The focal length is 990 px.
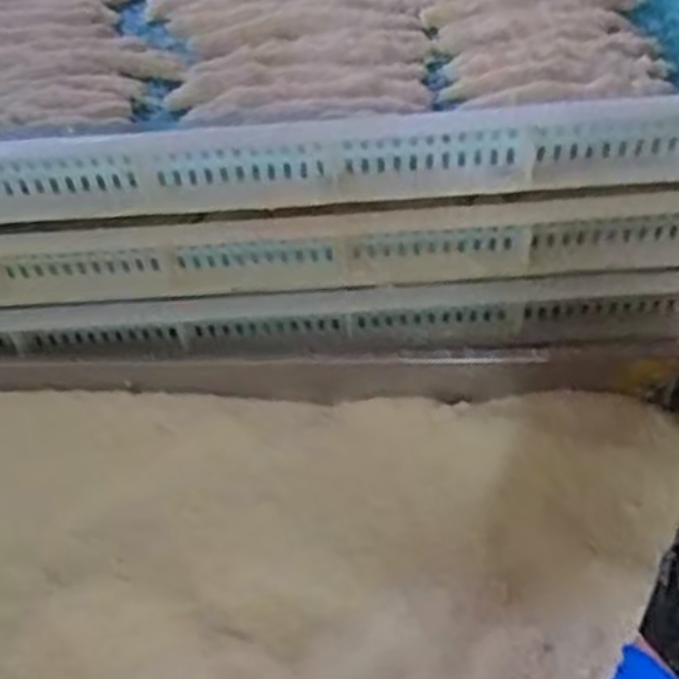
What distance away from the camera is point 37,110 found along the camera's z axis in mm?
553

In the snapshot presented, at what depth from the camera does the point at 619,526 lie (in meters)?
0.530

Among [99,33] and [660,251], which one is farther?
[99,33]

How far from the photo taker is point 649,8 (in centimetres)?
61.5

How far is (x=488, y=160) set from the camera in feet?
1.687

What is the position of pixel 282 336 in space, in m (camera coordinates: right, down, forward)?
(-0.035, -0.002, 0.608)

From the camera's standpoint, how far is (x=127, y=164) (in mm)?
502

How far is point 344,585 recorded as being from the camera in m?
0.540

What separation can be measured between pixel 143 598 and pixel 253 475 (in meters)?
0.090

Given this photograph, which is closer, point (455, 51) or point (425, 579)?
point (425, 579)

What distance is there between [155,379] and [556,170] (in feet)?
0.845

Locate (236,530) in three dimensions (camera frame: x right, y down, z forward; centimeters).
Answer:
(-5.8, 10.7, 55.7)

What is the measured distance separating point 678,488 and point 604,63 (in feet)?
0.776

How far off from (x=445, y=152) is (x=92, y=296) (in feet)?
0.711

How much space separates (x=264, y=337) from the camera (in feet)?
2.000

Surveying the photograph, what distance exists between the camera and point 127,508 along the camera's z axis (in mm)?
562

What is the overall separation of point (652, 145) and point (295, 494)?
10.61 inches

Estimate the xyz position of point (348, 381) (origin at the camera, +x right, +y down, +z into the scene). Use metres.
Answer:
(0.005, 0.024, 0.582)

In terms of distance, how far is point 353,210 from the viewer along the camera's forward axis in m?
0.525

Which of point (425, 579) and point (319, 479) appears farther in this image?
point (319, 479)

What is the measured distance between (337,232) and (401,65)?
11.4 cm
